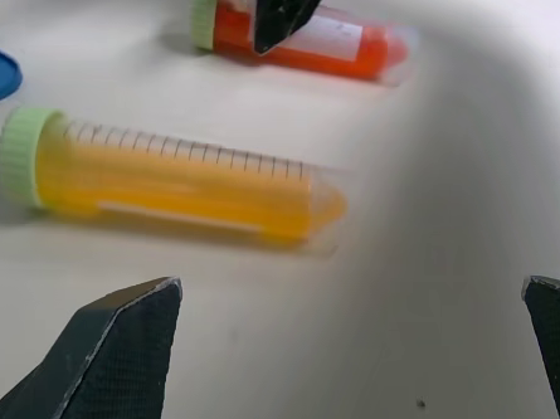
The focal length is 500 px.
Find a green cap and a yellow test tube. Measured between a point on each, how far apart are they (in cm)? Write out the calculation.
Green cap: pixel (23, 128), depth ≈ 16.4 cm
Yellow test tube: pixel (59, 164), depth ≈ 16.6 cm
Gap across the image ≈ 1.6 cm
Depth gap = 16.6 - 16.4 = 0.2 cm
Total distance = sqrt(gap across the image^2 + depth gap^2) = sqrt(1.6^2 + 0.2^2) = 1.6 cm
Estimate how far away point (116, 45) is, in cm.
24.3
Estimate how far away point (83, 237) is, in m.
0.168
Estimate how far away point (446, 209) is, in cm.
20.8
